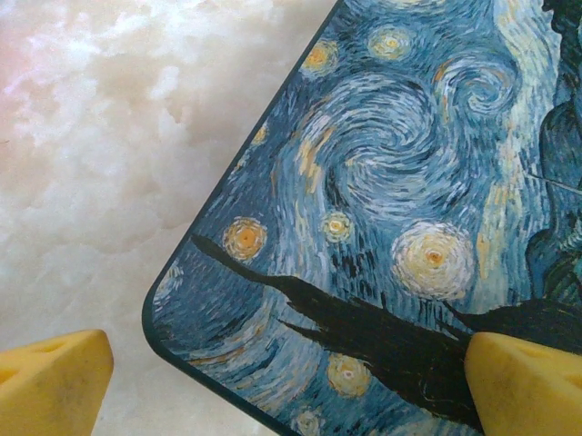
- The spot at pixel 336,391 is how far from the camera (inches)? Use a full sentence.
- From the lens, the spot at pixel 336,391 is about 3.8 inches away.
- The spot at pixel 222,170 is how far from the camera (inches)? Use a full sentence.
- From the lens, the spot at pixel 222,170 is about 7.7 inches away.
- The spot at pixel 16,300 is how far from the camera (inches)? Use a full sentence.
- From the lens, the spot at pixel 16,300 is about 7.2 inches away.
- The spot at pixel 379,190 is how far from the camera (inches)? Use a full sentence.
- From the lens, the spot at pixel 379,190 is about 4.4 inches away.
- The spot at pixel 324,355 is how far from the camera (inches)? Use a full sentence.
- From the lens, the spot at pixel 324,355 is about 3.9 inches away.
